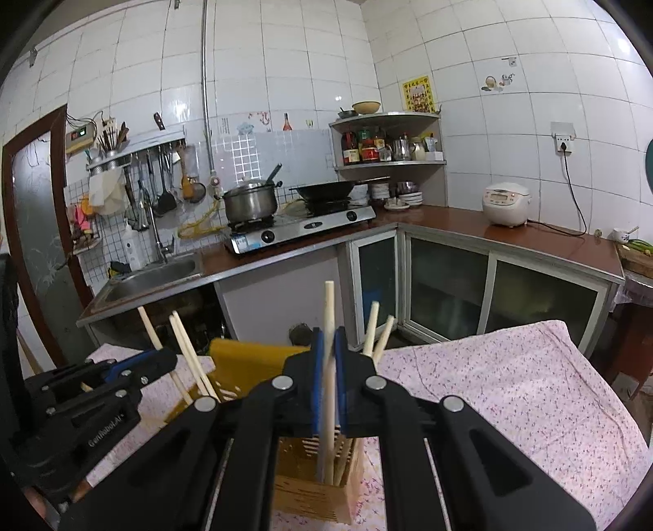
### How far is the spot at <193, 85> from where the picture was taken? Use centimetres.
Around 101.4 cm

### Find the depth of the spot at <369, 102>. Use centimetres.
Around 130.6 cm

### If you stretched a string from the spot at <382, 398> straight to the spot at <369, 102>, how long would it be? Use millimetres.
Around 1654 mm

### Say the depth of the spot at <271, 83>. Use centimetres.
Around 124.9 cm

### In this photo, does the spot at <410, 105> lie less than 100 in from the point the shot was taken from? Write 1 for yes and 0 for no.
1

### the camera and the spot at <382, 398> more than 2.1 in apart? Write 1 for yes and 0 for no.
1

